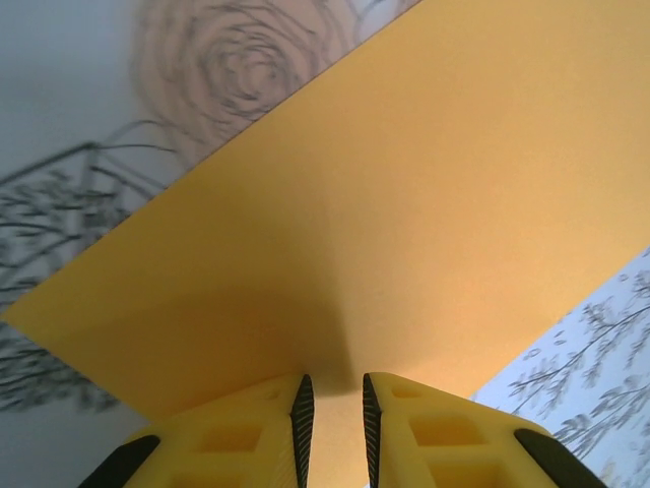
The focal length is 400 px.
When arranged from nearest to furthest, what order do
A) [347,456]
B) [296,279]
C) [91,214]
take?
1. [91,214]
2. [296,279]
3. [347,456]

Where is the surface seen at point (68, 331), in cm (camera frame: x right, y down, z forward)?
(-4.4, 1.5, 6.6)

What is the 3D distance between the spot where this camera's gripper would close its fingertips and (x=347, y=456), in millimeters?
28

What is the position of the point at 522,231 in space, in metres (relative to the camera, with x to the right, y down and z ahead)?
(0.055, -0.004, 0.112)

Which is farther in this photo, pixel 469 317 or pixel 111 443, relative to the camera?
pixel 469 317

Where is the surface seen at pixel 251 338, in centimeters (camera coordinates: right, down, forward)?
(-1.6, 1.9, 8.2)

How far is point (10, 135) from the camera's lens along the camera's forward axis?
2.16 inches

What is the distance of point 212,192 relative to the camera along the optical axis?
0.070 meters

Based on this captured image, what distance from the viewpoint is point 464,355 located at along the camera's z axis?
0.386 ft

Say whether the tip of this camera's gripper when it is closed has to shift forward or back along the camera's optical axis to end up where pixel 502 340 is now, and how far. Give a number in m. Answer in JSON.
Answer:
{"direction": "forward", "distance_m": 0.030}

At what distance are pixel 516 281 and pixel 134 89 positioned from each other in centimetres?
10.9

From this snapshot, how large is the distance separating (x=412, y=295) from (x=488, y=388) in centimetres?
5.6

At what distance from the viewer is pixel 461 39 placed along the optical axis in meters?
0.084

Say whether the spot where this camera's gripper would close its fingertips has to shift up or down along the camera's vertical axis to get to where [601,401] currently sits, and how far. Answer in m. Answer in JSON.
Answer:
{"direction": "down", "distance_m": 0.036}

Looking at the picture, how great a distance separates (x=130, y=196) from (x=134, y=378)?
0.113ft

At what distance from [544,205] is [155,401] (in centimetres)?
11.1

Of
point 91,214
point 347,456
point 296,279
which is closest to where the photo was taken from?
point 91,214

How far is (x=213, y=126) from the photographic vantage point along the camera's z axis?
0.219 feet

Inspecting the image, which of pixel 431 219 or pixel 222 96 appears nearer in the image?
pixel 222 96

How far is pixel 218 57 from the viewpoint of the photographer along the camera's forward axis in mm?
64

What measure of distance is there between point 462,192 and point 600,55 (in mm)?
56

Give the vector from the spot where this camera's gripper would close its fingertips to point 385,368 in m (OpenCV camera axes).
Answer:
(0.013, -0.002, 0.010)

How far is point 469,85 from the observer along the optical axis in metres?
0.089

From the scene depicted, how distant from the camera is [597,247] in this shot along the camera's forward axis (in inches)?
5.25

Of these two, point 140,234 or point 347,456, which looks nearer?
point 140,234

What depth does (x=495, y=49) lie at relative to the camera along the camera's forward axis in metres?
0.089

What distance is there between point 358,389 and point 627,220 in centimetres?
11.2
